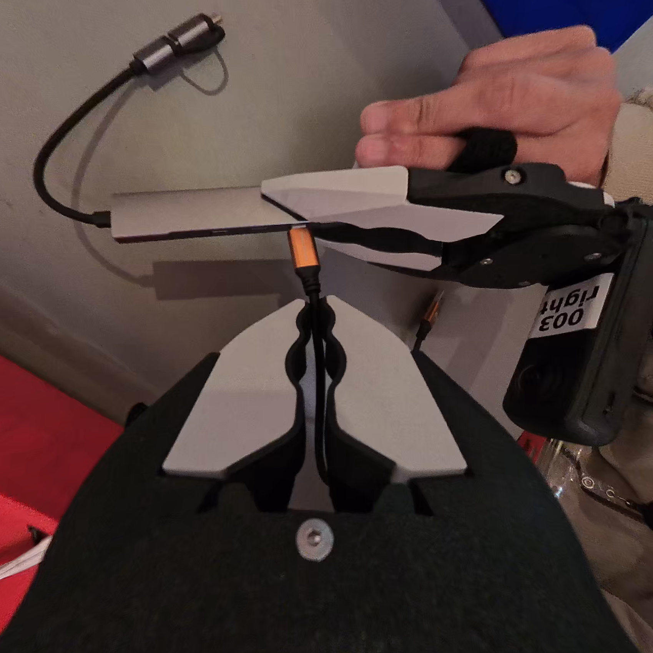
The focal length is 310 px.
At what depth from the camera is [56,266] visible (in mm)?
178

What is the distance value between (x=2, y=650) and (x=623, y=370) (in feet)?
0.640

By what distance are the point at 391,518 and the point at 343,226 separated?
0.446ft

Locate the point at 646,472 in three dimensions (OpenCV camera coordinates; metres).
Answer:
(0.304, 0.140, 0.304)

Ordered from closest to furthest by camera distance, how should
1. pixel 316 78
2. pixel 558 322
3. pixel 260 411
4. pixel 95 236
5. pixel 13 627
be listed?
pixel 13 627, pixel 260 411, pixel 558 322, pixel 95 236, pixel 316 78

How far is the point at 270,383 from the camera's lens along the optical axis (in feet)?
0.271

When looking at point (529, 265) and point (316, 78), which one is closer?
point (529, 265)

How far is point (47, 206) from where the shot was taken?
6.86 inches

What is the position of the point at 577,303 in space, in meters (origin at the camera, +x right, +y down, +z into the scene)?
(0.121, -0.011, 0.153)

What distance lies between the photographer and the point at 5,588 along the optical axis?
0.591 feet

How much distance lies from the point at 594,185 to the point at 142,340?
0.258m

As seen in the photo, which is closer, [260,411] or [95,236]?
[260,411]

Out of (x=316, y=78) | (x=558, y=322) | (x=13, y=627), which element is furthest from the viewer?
(x=316, y=78)

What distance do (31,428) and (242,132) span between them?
7.84 inches

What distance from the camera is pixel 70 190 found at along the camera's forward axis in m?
0.177

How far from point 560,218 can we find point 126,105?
238 millimetres

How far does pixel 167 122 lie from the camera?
18.8cm

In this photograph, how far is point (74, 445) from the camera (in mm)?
142

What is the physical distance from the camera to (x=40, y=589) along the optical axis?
0.151ft

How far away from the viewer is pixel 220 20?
7.44 inches

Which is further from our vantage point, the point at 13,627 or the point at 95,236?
the point at 95,236

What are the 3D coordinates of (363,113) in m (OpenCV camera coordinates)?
(0.016, -0.093, 0.135)

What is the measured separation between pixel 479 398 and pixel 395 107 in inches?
9.14
